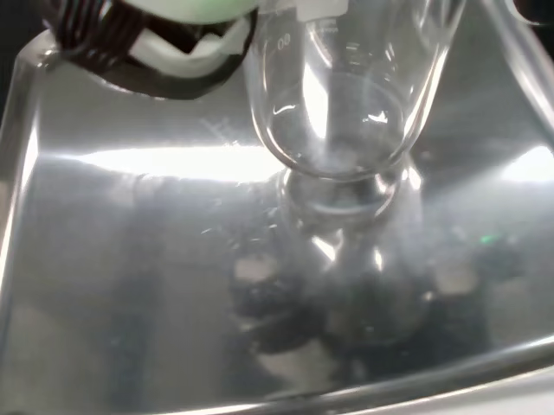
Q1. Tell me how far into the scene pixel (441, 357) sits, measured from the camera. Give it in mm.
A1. around 136 mm

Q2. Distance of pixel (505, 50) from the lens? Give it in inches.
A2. around 7.2 in

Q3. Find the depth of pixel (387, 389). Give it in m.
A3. around 0.133 m

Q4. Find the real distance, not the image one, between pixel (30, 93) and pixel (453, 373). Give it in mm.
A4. around 178 mm

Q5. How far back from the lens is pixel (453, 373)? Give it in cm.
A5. around 13.3 cm

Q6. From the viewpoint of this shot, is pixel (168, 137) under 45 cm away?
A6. yep

